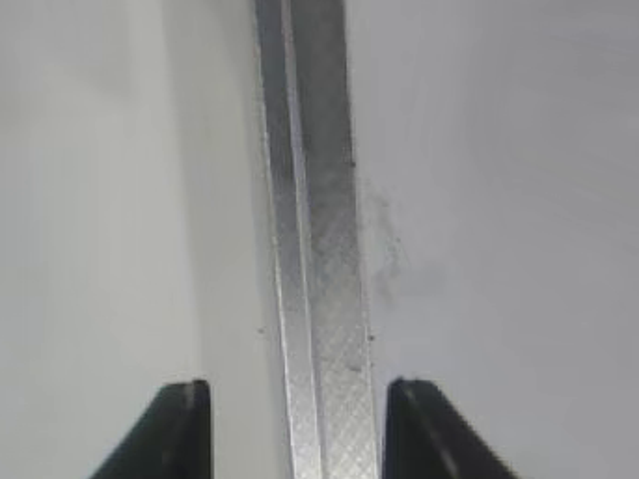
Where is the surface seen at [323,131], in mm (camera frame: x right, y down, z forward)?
(1, -21, 179)

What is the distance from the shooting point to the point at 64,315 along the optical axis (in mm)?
184

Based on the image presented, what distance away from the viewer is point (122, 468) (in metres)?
0.09

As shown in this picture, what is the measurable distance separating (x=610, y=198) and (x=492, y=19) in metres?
0.04

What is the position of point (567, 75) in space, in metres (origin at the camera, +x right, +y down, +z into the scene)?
(0.047, -0.031, 0.176)

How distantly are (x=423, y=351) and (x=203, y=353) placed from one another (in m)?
0.04

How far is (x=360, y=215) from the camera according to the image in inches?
7.26

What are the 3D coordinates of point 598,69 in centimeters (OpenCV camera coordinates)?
(5.3, -3.2, 17.7)

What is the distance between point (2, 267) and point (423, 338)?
0.09 metres

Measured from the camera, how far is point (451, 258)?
0.613 ft

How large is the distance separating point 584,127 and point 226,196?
0.232 feet

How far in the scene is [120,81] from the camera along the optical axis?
174mm

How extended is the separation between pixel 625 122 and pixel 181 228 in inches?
3.49

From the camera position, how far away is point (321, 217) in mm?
183

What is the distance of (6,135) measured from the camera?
0.576ft

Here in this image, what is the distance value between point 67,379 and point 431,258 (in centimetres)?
7.8

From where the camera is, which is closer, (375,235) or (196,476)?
(196,476)

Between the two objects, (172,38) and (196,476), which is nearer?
(196,476)

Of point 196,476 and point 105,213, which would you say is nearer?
point 196,476

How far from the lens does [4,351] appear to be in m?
0.18

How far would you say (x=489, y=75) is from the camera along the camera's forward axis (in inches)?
6.92
